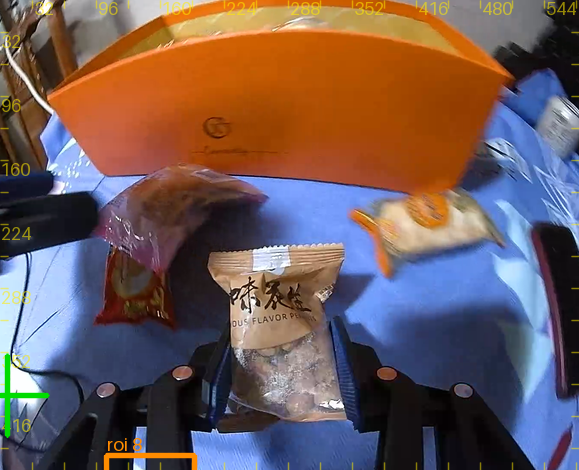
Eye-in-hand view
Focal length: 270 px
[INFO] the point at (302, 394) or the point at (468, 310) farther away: the point at (468, 310)
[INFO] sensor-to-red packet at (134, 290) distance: 5.5 in
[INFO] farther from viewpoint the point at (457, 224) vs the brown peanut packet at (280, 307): the point at (457, 224)
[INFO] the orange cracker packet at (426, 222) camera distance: 6.0 in
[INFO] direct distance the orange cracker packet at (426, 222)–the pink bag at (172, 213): 6.0 in
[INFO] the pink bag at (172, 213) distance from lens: 5.4 in
